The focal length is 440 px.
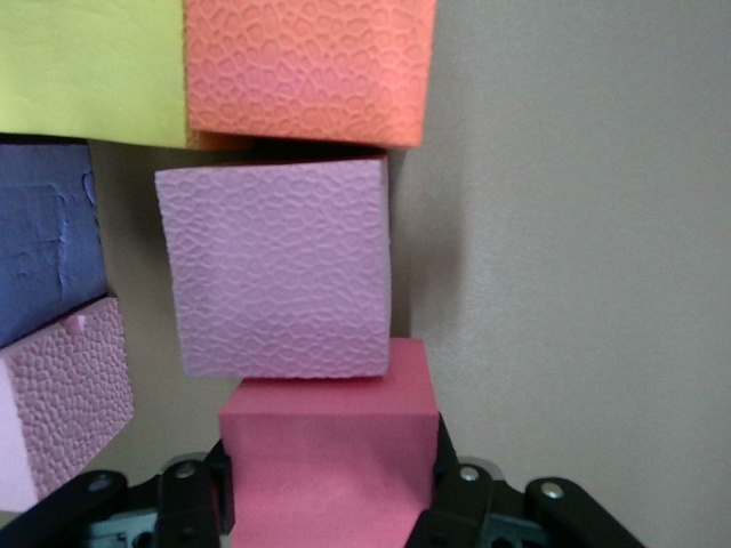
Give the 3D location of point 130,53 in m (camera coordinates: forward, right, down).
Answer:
(0.110, -0.060, -0.057)

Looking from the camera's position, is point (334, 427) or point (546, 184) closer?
point (334, 427)

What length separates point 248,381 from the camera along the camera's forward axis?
0.136 metres

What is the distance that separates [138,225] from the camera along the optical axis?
182mm

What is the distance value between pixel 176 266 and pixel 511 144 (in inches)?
4.93

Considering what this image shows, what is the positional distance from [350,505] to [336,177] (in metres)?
0.092

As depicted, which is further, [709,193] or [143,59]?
[709,193]

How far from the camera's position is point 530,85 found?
16.1 centimetres

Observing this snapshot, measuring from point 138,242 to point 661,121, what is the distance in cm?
21.0

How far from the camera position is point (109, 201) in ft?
0.590

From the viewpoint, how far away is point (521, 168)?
0.554ft

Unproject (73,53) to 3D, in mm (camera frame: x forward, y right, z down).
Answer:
(111, -75, -57)

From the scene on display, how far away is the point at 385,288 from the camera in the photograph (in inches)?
5.05

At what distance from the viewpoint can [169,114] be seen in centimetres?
11.3

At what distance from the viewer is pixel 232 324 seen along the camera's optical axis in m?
0.124

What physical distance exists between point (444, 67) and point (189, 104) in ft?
0.310
